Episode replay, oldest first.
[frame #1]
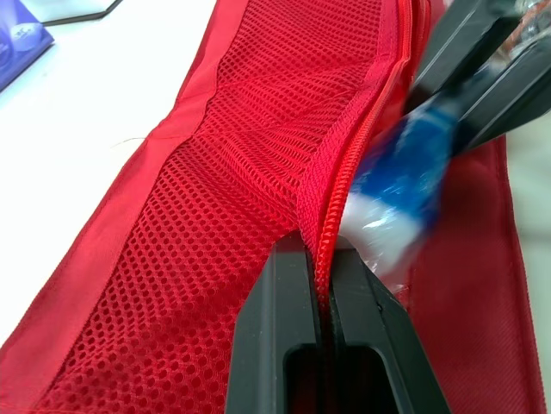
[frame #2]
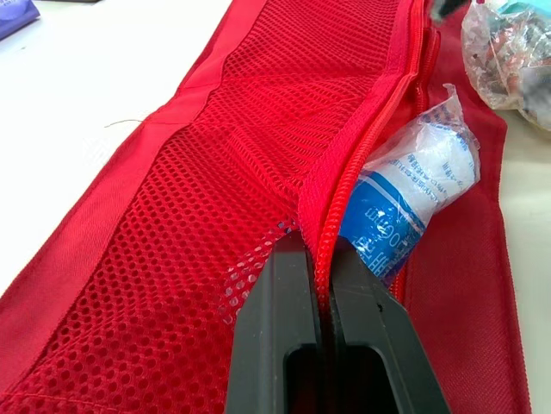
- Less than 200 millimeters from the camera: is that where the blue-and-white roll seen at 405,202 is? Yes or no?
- yes
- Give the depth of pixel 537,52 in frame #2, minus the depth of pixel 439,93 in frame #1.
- 31 millimeters
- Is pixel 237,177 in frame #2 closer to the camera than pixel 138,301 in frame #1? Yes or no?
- no
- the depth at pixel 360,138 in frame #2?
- 115 millimeters
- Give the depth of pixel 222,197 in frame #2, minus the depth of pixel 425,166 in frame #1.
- 21 millimeters
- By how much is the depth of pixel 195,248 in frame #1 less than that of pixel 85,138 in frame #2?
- 82 millimeters
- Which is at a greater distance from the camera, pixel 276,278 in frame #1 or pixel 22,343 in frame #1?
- pixel 22,343 in frame #1
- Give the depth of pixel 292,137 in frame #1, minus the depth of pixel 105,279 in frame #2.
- 20 millimeters
